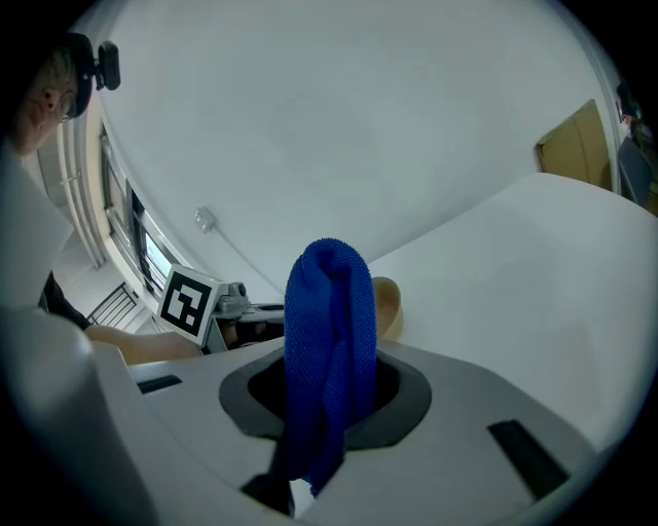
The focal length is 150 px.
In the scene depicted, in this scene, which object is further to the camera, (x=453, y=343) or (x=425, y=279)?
(x=425, y=279)

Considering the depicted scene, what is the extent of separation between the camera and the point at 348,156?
0.356 meters

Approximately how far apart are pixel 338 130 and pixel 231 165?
35.7 centimetres

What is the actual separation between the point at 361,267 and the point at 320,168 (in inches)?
15.64

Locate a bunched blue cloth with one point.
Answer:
(330,318)

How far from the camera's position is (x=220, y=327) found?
13.0cm

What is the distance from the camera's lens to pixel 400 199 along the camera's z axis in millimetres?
386

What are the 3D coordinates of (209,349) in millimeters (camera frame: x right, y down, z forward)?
(-118, 91, 119)

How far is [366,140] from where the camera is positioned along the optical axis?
32.5 cm

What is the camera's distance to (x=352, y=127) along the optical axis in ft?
1.032

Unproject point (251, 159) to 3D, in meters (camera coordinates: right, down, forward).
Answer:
(-0.234, -0.304, 0.400)

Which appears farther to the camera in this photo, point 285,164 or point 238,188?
point 238,188

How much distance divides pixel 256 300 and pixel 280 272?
0.270 metres

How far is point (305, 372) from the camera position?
6.5 centimetres

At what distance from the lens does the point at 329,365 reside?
7.0 cm

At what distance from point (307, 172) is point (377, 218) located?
237mm

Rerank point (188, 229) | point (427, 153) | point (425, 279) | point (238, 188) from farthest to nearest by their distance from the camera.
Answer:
point (188, 229), point (238, 188), point (427, 153), point (425, 279)

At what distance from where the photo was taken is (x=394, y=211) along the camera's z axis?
0.406m
